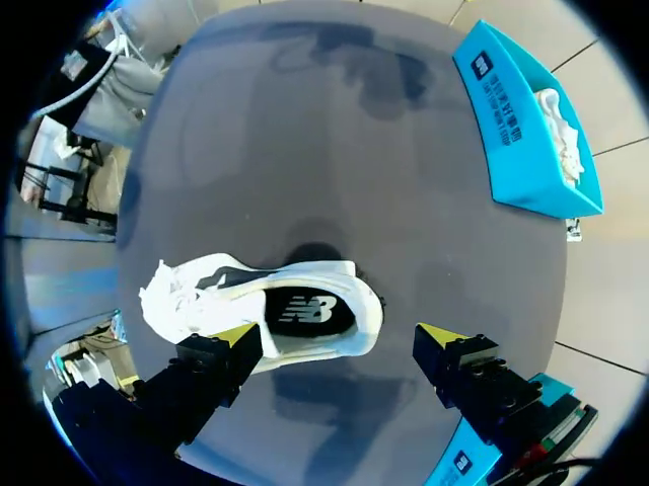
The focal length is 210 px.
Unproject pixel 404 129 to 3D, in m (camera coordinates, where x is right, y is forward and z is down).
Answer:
(0.094, 0.264, -0.174)

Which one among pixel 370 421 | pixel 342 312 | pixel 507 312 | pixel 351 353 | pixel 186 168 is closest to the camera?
pixel 351 353

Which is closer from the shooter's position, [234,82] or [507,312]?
[234,82]

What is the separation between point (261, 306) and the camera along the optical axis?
0.147 metres

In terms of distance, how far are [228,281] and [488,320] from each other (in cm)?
36.9

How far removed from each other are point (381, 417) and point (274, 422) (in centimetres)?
17.1

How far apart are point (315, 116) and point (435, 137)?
179 mm

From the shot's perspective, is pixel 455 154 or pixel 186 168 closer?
pixel 186 168

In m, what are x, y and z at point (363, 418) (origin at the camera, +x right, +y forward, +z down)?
(0.039, 0.254, 0.265)

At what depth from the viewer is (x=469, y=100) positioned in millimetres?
278

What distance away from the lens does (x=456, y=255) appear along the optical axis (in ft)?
0.878

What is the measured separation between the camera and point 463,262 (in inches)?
10.58

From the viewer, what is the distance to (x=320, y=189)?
252 millimetres

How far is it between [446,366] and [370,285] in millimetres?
188

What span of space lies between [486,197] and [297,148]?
0.293 metres

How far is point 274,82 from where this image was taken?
248mm

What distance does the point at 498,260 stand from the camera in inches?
10.85

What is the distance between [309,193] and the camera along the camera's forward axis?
0.251m

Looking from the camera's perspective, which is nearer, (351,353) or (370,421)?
(351,353)

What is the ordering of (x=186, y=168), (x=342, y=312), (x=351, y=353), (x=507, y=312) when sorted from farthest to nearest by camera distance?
(x=507, y=312) > (x=186, y=168) > (x=342, y=312) > (x=351, y=353)

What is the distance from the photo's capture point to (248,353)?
89 mm

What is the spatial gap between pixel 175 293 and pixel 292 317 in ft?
0.419

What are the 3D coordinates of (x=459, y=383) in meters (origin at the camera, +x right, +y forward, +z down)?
(0.044, 0.057, 0.048)
